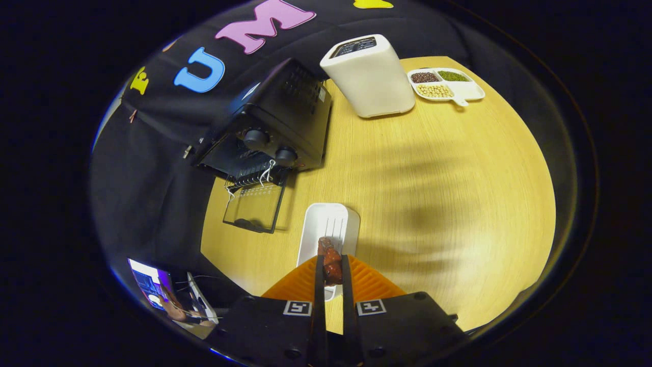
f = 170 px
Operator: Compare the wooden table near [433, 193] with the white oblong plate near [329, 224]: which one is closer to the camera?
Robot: The wooden table.
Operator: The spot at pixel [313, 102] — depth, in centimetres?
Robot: 29.4 cm.
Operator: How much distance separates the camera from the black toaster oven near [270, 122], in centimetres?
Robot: 20.4 cm.
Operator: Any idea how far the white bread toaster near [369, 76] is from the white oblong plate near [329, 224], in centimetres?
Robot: 26.2 cm.
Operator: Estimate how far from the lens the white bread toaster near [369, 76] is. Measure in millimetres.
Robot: 181 mm.
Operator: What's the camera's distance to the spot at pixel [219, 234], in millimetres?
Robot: 505 mm.
